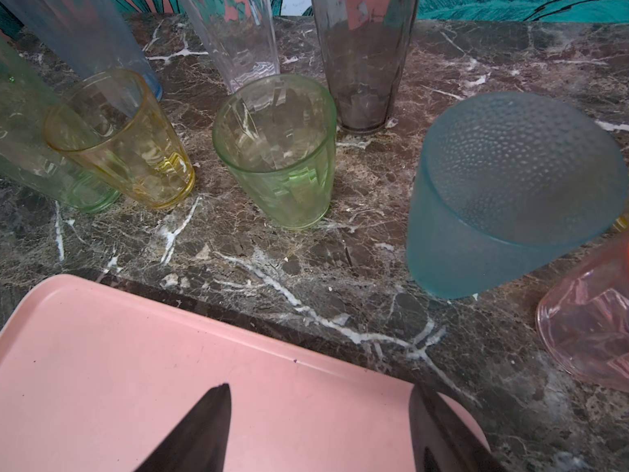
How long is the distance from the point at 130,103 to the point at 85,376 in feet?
0.714

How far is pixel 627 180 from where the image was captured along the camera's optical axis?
0.352 ft

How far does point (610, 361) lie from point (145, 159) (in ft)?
1.040

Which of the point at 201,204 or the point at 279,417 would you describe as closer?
the point at 279,417

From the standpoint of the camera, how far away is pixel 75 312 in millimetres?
244

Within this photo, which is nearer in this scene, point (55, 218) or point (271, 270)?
point (271, 270)

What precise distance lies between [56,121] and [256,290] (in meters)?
0.198

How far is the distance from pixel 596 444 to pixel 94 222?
0.441 meters

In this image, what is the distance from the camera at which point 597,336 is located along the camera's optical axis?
0.134 meters

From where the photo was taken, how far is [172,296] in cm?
24.1

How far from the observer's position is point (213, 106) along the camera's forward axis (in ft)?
1.109

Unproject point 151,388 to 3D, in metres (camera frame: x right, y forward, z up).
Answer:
(-0.124, 0.208, -0.109)

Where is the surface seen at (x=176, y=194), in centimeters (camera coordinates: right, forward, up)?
(-13.3, 26.7, 3.6)

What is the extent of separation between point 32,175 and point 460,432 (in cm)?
33.1

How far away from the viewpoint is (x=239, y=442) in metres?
0.185

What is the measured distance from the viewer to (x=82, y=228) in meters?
0.288

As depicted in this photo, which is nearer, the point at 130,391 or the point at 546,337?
the point at 546,337

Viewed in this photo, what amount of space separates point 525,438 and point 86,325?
34.0 cm

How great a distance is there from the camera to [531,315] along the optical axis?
0.195m

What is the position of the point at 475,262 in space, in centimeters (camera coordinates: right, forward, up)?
(7.5, 12.6, -1.2)

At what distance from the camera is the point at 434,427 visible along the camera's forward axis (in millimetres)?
67

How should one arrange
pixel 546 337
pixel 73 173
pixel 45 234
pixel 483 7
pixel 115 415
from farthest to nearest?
pixel 483 7
pixel 45 234
pixel 73 173
pixel 115 415
pixel 546 337

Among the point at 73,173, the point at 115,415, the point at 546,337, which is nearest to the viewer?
the point at 546,337
